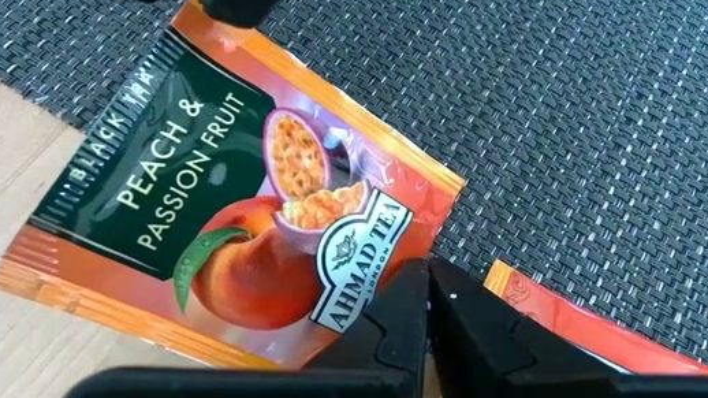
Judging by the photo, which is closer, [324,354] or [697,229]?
[324,354]

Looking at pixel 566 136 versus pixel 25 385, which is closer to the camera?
pixel 25 385

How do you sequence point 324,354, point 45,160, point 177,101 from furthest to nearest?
point 45,160
point 177,101
point 324,354

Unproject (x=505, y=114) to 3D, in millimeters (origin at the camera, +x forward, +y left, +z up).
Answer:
(132, -46, 26)

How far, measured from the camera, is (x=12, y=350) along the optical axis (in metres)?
0.10

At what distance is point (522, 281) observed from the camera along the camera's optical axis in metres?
0.11

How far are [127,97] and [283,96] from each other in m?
0.03

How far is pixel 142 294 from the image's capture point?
0.09 m

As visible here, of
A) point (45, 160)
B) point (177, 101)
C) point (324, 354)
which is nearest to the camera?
point (324, 354)

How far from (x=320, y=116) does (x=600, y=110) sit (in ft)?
0.30

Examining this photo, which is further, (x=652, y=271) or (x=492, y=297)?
(x=652, y=271)

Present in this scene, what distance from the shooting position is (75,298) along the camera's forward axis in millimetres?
82

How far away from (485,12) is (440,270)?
0.09m

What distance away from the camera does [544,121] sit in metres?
0.13

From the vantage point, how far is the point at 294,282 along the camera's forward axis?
95 mm

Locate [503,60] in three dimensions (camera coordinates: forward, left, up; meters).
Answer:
(0.138, -0.047, 0.044)

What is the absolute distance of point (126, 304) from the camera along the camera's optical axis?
0.09 m

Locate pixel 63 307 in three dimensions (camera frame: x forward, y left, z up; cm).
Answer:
(8.1, 5.3, -2.0)

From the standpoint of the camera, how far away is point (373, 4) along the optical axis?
0.14 meters

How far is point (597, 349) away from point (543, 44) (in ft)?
0.31

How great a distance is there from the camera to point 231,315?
0.299ft

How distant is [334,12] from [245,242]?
8.3cm

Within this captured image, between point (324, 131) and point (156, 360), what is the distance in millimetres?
67
